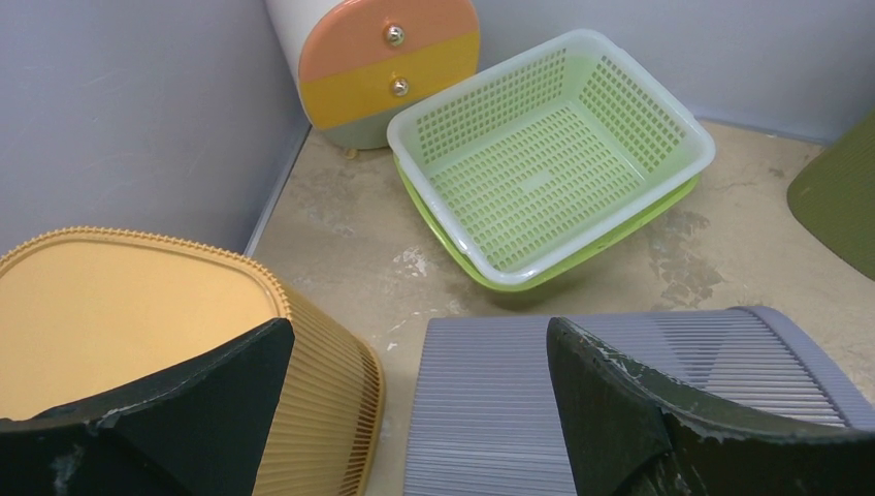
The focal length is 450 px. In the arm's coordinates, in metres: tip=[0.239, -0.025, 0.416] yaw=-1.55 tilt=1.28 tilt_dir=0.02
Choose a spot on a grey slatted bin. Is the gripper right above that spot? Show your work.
Grey slatted bin: at (487, 443)
Where the gripper would land: (430, 403)
Offset right in the image ≈ 0.041 m
Offset up in the image ≈ -0.029 m
Image right, in the arm's axes = (cos(yaw), sin(yaw)) = (cos(-1.55), sin(-1.55)) = (0.021, -1.000)
Image up, in the arm's axes = (-sin(yaw), cos(yaw)) = (1.000, 0.021)
Move = offset right * image right + offset up * image up = 0.041 * (0.021, -1.000) + (-0.029) * (1.000, 0.021) = (-0.028, -0.042) m
Goal = tip + move = (0.239, -0.025) + (-0.028, -0.042) = (0.211, -0.067) m
Length of the move = sqrt((-0.028)^2 + (-0.042)^2) = 0.050 m
Lined up (within 0.02 m)? 0.050 >= 0.02, so no
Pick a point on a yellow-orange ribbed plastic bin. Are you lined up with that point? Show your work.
Yellow-orange ribbed plastic bin: at (95, 281)
Where the gripper would land: (430, 403)
Offset right in the image ≈ -0.200 m
Offset up in the image ≈ 0.056 m
Image right, in the arm's axes = (cos(yaw), sin(yaw)) = (cos(-1.55), sin(-1.55)) = (0.021, -1.000)
Image up, in the arm's axes = (-sin(yaw), cos(yaw)) = (1.000, 0.021)
Move = offset right * image right + offset up * image up = -0.200 * (0.021, -1.000) + 0.056 * (1.000, 0.021) = (0.052, 0.201) m
Goal = tip + move = (0.239, -0.025) + (0.052, 0.201) = (0.291, 0.176) m
Length of the move = sqrt(0.052^2 + 0.201^2) = 0.208 m
Lined up (within 0.02 m)? 0.208 >= 0.02, so no
